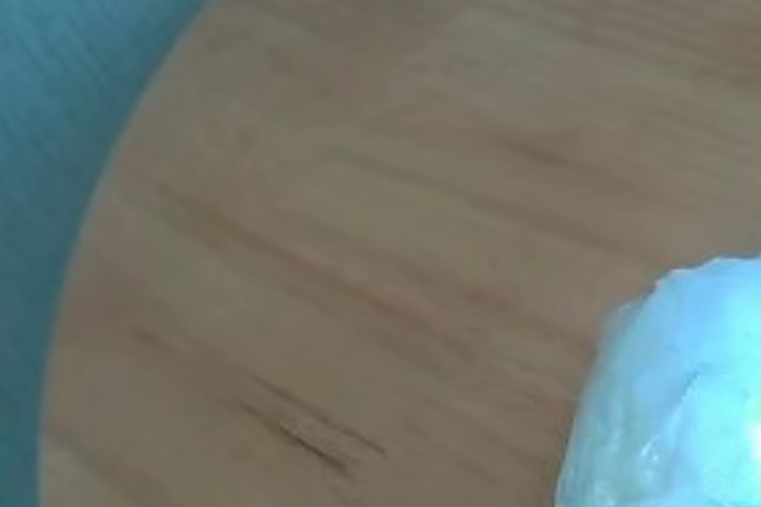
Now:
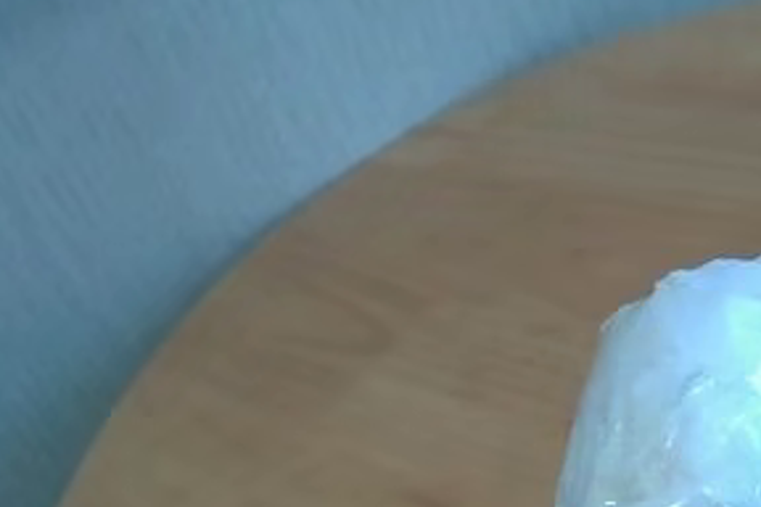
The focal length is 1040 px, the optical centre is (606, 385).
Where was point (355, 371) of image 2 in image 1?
[450, 8]
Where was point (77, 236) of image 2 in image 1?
out of view
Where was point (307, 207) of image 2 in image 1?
out of view
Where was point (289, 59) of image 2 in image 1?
out of view
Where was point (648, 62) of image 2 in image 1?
out of view
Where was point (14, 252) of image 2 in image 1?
out of view
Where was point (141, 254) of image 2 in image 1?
out of view
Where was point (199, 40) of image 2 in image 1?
out of view
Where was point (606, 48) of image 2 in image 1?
out of view
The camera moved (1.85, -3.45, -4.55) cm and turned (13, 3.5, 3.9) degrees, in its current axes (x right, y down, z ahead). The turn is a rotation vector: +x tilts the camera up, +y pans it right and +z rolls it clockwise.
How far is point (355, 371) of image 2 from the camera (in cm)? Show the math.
Match in image 1: (450, 8)
Lens distortion: small
Without the rotation = (450, 8) rotated by (-13, -3.5, -3.9) degrees = (378, 269)
Disparity in y = 269 − 371 = -102 px
Pixels from centre = 269 − 385 = -116 px
Depth = (focal length × move down − pixels from centre × move ahead) / disparity = (1040 × (-3.45) − (-116) × (-4.55)) / (-102) = (-3588 − 527.8) / (-102) = -4115.8 / (-102) = 40.4 cm
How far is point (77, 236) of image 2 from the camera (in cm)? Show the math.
Match in image 1: out of view, so can't triangulate
Depth by eye ≈ 43.4 cm
